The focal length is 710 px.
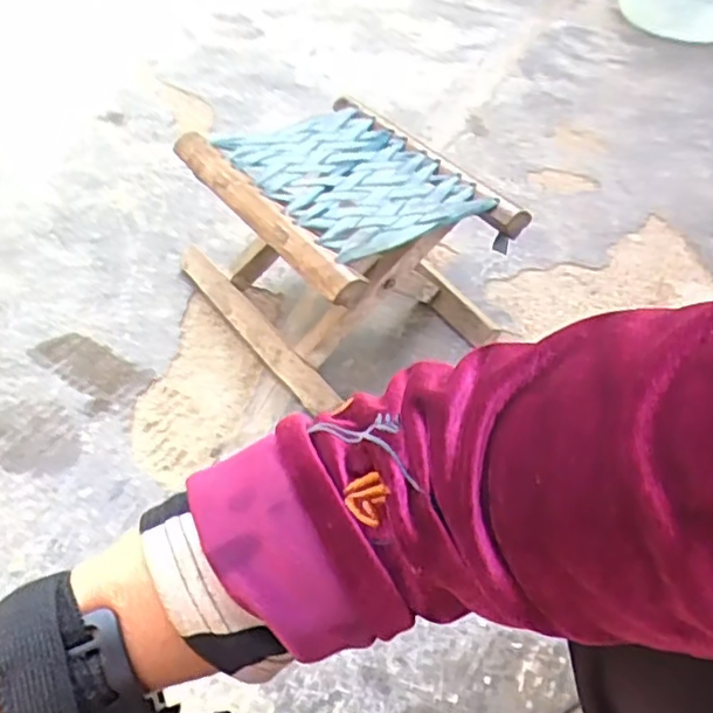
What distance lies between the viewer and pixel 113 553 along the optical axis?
0.237 meters

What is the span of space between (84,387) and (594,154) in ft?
3.068

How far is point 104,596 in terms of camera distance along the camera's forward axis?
22.8cm

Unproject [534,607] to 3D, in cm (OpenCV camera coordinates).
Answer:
(5.4, 7.6, 21.5)

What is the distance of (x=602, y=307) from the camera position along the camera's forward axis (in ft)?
3.008

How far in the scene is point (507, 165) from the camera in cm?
113.1

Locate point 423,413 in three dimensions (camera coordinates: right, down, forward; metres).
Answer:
(0.022, 0.018, 0.229)

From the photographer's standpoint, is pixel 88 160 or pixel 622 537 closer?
pixel 622 537

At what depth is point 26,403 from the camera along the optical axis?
0.670 meters

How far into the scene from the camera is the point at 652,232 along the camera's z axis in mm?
1047

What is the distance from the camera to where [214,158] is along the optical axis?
705 millimetres

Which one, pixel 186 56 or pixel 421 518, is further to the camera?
pixel 186 56

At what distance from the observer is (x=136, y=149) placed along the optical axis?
1.017m

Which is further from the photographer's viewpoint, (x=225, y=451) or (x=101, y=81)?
(x=101, y=81)

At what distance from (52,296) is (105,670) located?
2.076 ft

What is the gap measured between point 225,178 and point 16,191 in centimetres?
40.8

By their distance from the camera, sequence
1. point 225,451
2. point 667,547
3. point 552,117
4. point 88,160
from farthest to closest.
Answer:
point 552,117
point 88,160
point 225,451
point 667,547

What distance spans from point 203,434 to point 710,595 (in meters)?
0.550

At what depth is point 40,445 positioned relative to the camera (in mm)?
640

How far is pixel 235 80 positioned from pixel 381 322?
26.85 inches

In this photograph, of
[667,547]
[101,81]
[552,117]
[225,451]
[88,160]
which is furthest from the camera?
[552,117]

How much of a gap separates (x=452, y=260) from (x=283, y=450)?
700 mm

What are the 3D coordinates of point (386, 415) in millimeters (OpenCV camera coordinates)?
(10, 20, 237)
